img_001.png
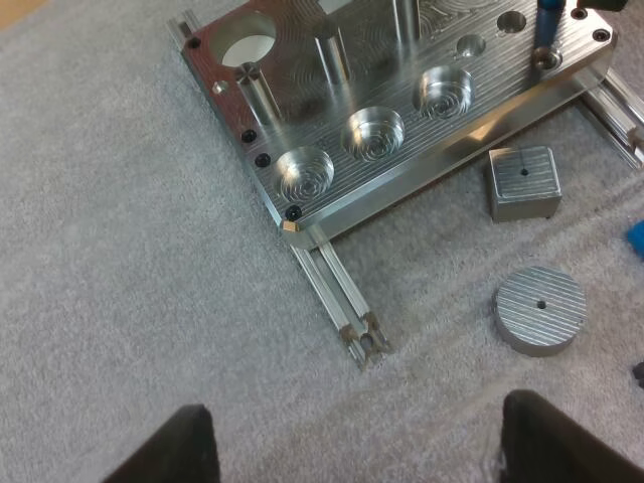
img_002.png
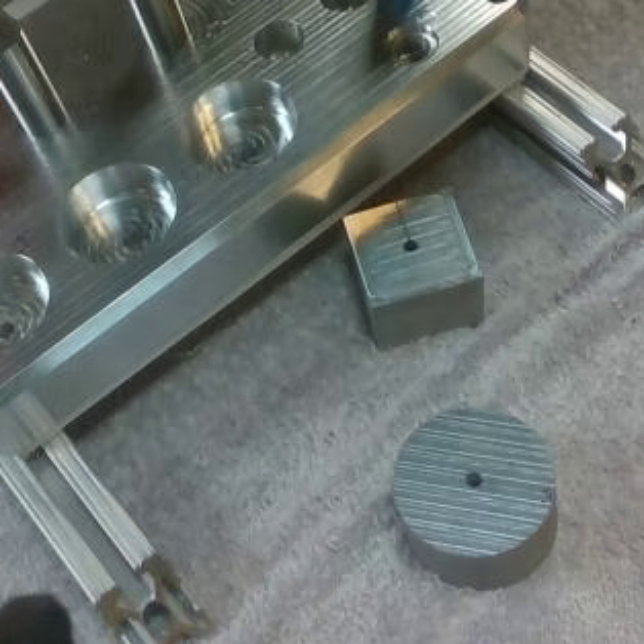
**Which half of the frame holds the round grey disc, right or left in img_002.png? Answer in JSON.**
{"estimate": "right"}

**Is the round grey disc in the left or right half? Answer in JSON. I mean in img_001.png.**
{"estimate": "right"}

